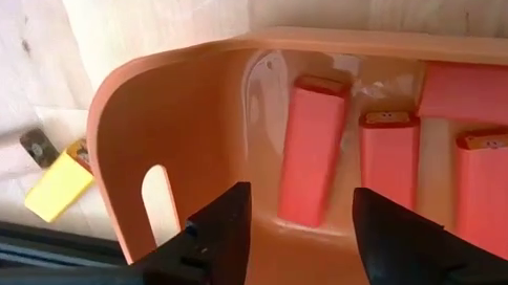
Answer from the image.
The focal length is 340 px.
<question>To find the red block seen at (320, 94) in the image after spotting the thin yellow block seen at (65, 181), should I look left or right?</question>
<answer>Right.</answer>
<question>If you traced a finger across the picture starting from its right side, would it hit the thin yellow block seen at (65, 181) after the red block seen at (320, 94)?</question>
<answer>Yes.</answer>
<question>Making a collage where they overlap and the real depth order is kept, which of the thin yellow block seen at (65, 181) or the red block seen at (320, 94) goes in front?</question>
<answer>The red block.</answer>
